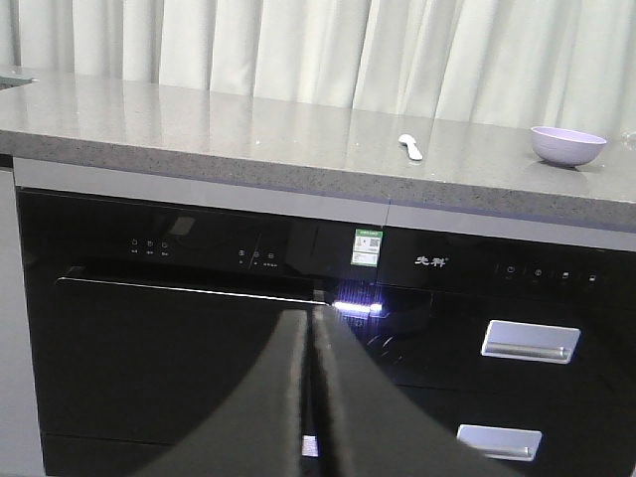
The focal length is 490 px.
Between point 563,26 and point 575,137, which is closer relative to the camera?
point 575,137

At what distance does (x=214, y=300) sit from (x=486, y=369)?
501mm

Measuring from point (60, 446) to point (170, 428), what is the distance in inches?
8.69

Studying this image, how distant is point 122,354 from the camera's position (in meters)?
0.889

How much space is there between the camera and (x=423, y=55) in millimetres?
1290

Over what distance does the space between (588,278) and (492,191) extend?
24.5cm

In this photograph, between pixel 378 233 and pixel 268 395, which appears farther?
pixel 378 233

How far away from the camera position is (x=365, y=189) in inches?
30.20

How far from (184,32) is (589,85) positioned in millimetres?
1066

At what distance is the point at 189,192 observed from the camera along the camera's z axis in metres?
0.780

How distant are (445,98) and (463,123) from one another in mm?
81

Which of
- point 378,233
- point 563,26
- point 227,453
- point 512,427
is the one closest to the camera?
point 227,453

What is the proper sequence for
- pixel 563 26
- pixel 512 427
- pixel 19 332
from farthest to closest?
1. pixel 563 26
2. pixel 512 427
3. pixel 19 332

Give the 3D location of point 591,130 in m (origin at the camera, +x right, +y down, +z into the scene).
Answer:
(0.776, -0.241, 1.371)

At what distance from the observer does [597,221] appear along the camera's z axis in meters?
0.782

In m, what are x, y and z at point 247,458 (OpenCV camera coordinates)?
(-0.007, 0.030, 0.063)

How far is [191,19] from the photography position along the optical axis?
127.3cm

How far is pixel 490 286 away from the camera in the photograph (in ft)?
2.767

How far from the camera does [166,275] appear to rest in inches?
32.93

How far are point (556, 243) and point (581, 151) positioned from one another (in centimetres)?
20.3

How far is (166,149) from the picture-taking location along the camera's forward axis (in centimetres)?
75.2

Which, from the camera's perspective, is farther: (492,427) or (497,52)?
(497,52)

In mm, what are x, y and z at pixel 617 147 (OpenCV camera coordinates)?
(760, -175, 1230)
